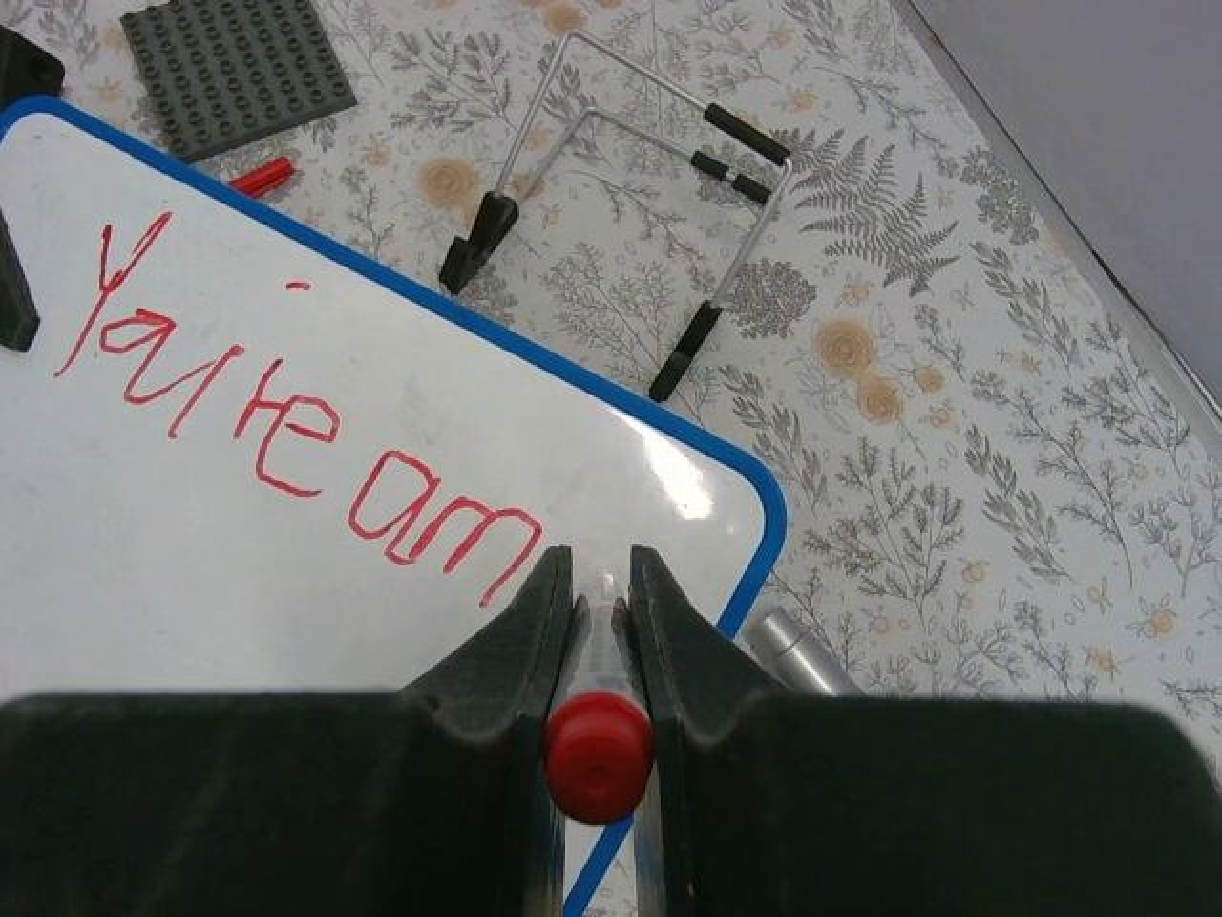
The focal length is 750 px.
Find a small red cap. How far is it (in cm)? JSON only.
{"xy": [600, 736], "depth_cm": 6.9}
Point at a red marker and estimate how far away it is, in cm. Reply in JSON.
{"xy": [270, 176], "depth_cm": 49.5}
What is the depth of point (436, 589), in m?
0.215
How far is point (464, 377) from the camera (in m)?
0.218
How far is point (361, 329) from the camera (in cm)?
22.5
